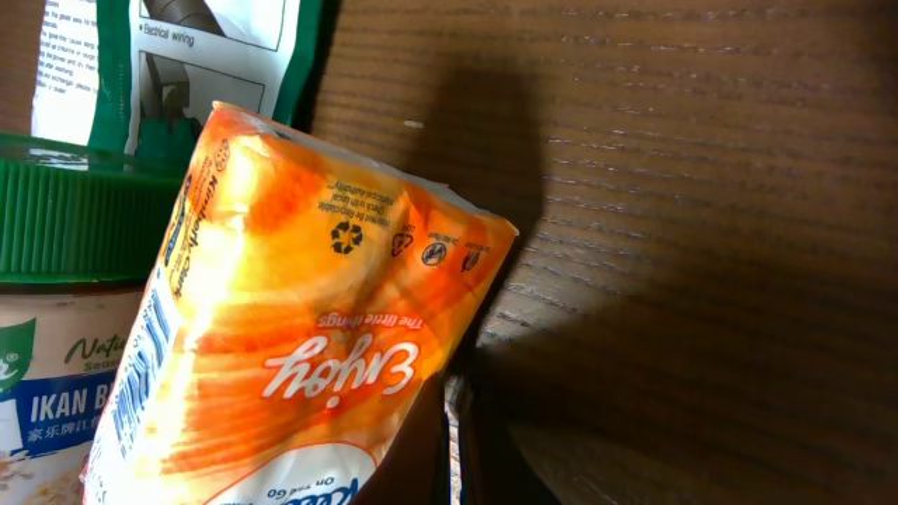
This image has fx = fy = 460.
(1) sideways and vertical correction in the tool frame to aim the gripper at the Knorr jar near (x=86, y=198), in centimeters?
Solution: The gripper should go 6.8 centimeters left and 4.4 centimeters up.
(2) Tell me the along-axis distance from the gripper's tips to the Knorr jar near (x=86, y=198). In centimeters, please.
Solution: Around 1.0 centimeters to go.
